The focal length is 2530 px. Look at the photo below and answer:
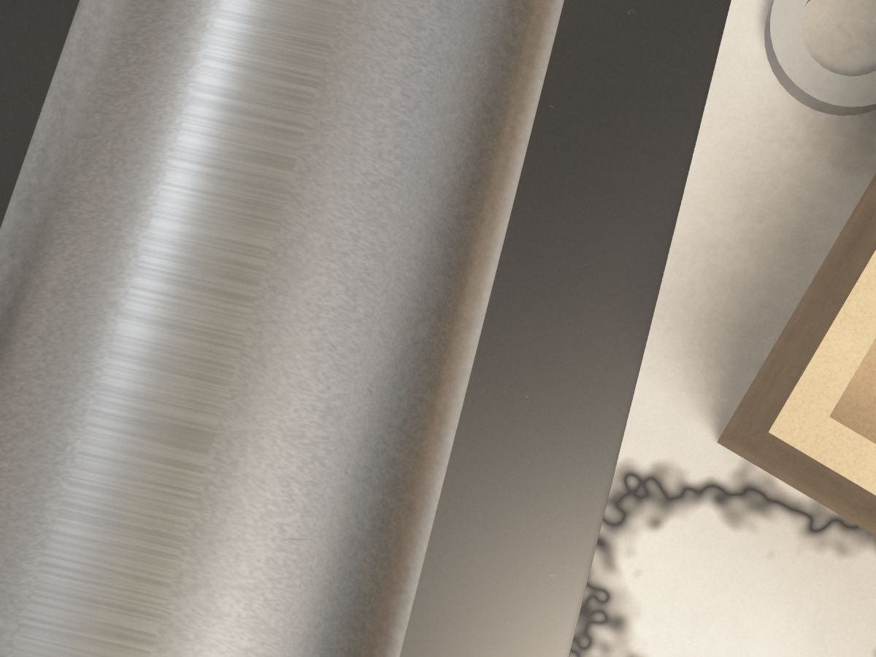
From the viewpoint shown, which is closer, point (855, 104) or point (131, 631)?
point (131, 631)

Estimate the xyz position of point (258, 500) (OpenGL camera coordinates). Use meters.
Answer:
(-0.025, -0.023, -0.345)

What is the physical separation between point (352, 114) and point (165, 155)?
28mm

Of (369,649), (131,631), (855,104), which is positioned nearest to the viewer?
(131,631)

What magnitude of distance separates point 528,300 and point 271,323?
1.516 feet

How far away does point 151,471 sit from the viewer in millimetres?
343

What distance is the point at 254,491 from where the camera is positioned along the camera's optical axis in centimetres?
34.5

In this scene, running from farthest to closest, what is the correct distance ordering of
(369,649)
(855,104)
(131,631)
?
(855,104) > (369,649) > (131,631)

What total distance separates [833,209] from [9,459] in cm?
50.1

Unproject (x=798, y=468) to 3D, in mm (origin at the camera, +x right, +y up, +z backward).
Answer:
(100, -39, -702)

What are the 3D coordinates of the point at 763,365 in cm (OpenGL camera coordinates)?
(10.3, -1.2, -80.0)

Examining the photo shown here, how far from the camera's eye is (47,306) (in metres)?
0.359

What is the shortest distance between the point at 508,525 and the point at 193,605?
47.6cm

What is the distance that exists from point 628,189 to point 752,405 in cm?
10.0

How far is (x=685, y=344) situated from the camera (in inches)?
31.85

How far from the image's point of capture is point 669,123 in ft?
2.674

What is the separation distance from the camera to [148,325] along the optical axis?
352 mm

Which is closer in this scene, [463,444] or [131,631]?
[131,631]

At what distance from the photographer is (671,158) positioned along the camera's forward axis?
814 mm

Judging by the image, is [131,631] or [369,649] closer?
[131,631]

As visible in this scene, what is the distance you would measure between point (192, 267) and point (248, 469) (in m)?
0.031

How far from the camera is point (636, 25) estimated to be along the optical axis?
817mm

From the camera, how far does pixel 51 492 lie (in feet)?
1.122
